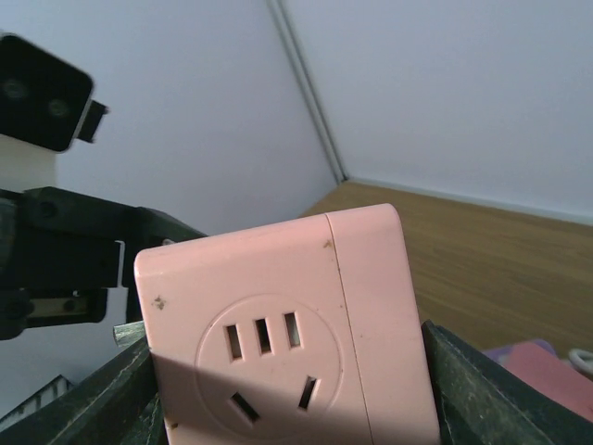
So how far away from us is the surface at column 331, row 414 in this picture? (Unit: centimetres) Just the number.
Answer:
8
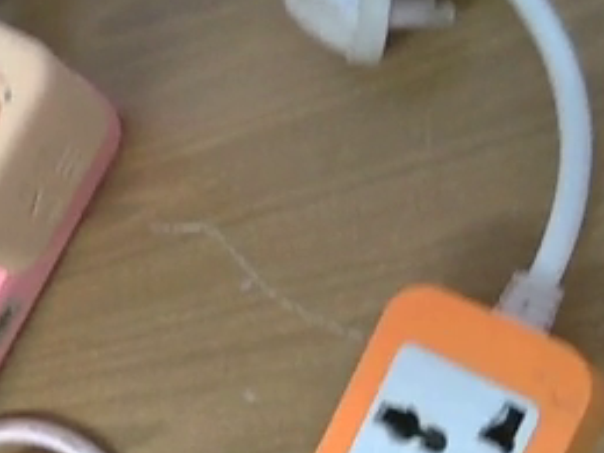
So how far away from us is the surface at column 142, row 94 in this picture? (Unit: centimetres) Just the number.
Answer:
30
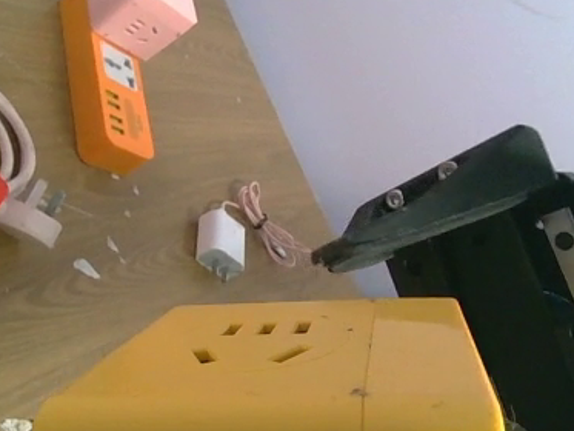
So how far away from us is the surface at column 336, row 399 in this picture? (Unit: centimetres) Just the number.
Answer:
7
